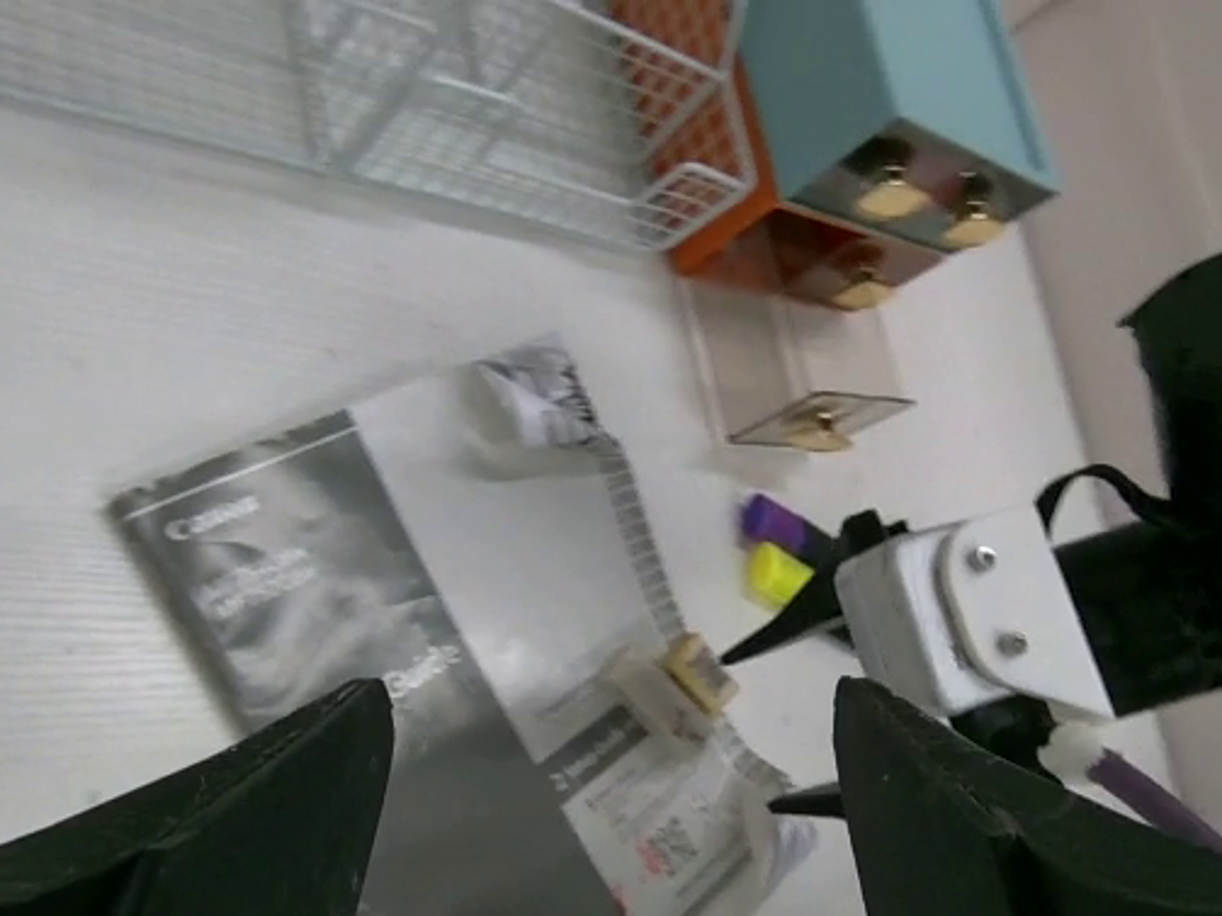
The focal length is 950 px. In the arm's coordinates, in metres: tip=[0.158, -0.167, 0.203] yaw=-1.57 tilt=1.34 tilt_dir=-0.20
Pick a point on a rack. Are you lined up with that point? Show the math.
Rack: at (547, 112)
Where the gripper would land if lowered vertically: (214, 833)
Error right in the image ≈ 0.106 m
Error up in the image ≈ 0.370 m
Image right, in the arm's axes = (cos(yaw), sin(yaw)) = (cos(-1.57), sin(-1.57)) = (0.001, -1.000)
Image up, in the arm's axes = (-sin(yaw), cos(yaw)) = (1.000, 0.001)
Move = error right · image right + error up · image up = 0.106 · (0.001, -1.000) + 0.370 · (1.000, 0.001) = (0.370, -0.106) m
New position = tip + move = (0.158, -0.167) + (0.370, -0.106) = (0.528, -0.273) m
Distance to move = √(0.370² + (-0.106)²) = 0.385 m
Lined up (within 0.02 m)? 0.385 ≥ 0.02, so no
